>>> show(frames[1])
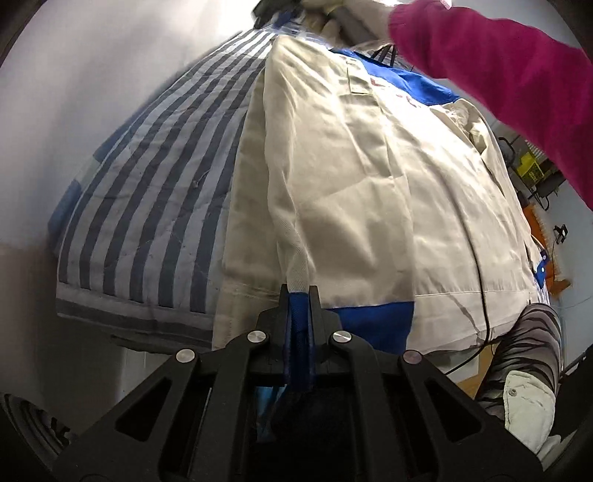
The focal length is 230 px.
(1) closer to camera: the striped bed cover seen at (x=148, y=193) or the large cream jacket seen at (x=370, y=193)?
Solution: the striped bed cover
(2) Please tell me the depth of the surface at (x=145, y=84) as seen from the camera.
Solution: 18.5cm
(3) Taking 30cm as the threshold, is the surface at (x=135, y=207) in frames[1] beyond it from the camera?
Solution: no
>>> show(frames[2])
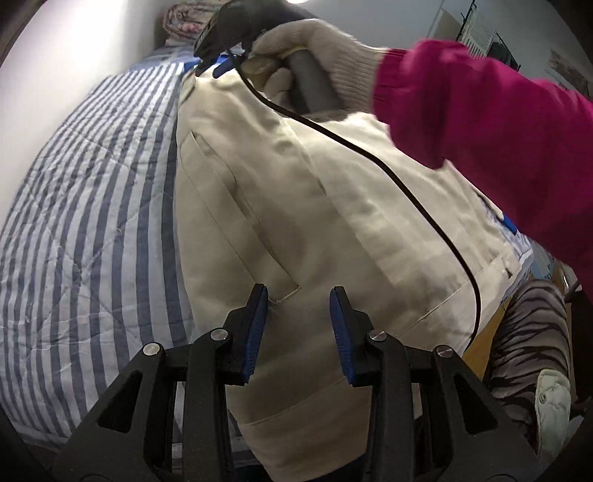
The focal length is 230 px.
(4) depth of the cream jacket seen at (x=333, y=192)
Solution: 19.6cm
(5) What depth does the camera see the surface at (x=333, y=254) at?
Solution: 15.9cm
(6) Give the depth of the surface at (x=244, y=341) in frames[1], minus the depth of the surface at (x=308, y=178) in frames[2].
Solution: -12.1cm
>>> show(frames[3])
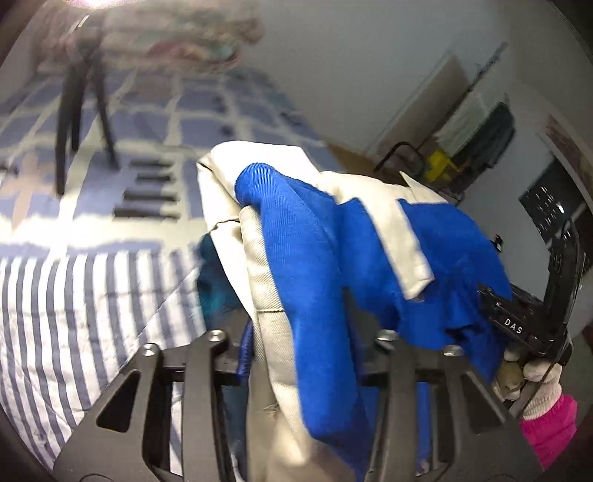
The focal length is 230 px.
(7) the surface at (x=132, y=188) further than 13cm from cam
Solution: yes
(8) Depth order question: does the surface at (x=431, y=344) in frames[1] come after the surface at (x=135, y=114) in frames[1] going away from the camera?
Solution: no
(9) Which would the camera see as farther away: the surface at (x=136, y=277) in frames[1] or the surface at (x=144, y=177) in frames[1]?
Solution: the surface at (x=144, y=177) in frames[1]
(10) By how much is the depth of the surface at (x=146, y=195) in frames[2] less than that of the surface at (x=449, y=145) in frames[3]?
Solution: 129.9cm
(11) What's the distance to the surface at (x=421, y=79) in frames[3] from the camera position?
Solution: 130.0cm
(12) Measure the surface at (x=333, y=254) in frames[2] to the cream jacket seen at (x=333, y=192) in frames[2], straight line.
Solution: 6.3cm
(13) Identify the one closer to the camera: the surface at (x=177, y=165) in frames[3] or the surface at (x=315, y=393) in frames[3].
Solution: the surface at (x=315, y=393) in frames[3]
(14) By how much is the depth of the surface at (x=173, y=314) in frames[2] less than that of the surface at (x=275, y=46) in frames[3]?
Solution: 75.8cm
